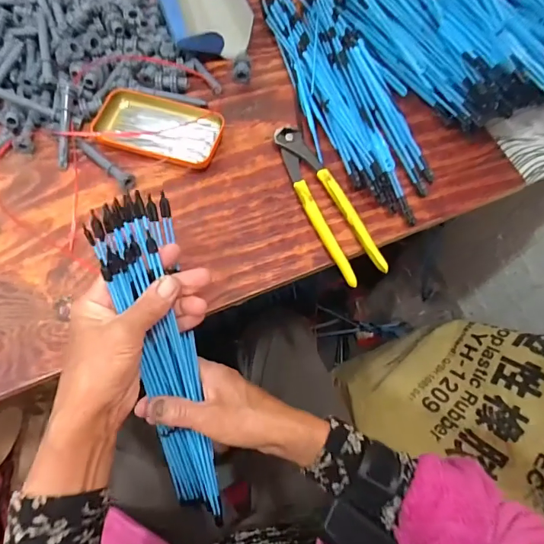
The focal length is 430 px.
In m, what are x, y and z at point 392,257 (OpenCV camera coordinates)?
(0.331, -0.041, 1.166)

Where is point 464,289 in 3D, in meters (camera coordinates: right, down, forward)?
(0.504, 0.045, 1.114)

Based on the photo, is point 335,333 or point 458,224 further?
point 335,333

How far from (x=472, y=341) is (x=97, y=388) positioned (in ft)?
2.574

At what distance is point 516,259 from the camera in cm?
89.7

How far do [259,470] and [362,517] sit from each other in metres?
0.263

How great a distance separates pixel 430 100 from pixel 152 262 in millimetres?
397

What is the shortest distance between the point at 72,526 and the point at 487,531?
1.006 feet

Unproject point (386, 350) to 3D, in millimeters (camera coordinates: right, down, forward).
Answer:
(280, 193, 1040)

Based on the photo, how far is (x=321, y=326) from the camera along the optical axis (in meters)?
1.199

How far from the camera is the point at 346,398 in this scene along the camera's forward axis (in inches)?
37.11

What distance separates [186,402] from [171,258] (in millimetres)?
130

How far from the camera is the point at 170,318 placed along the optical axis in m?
0.361

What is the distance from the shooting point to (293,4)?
60.4cm

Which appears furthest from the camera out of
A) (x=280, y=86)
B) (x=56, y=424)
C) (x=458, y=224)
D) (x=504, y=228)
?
(x=458, y=224)

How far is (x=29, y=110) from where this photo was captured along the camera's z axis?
0.506 metres

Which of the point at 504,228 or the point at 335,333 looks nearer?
the point at 504,228

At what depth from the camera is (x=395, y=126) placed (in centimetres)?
50.7

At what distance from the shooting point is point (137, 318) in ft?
1.044

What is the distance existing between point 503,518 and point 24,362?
44.1cm

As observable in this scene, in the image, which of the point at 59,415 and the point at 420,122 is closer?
the point at 59,415

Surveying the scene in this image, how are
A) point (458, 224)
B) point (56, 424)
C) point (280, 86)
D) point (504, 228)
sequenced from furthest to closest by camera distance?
point (458, 224)
point (504, 228)
point (280, 86)
point (56, 424)

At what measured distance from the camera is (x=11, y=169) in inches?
19.66
